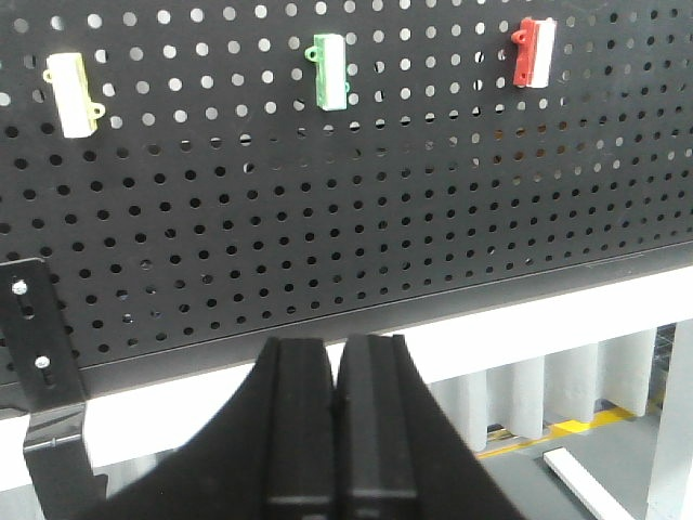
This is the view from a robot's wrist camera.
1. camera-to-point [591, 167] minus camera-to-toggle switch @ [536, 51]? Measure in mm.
57
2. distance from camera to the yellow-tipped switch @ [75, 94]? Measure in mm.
254
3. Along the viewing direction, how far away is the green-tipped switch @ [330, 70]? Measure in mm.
278
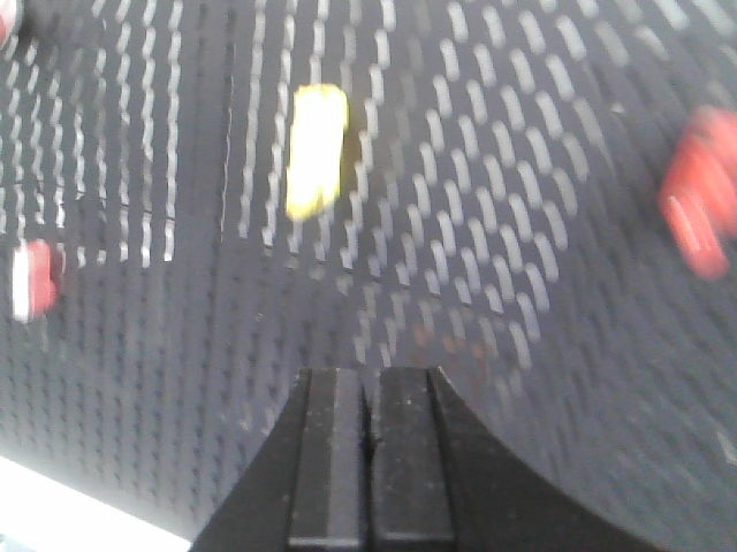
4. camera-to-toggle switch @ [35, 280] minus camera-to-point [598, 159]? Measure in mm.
112
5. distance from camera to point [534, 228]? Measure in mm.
279
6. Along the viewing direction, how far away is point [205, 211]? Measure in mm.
335
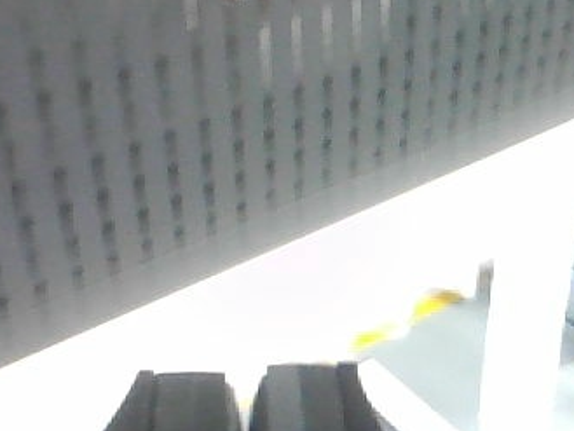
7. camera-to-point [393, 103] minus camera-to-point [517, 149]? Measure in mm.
-74
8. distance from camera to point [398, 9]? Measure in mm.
382
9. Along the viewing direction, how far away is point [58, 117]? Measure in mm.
306
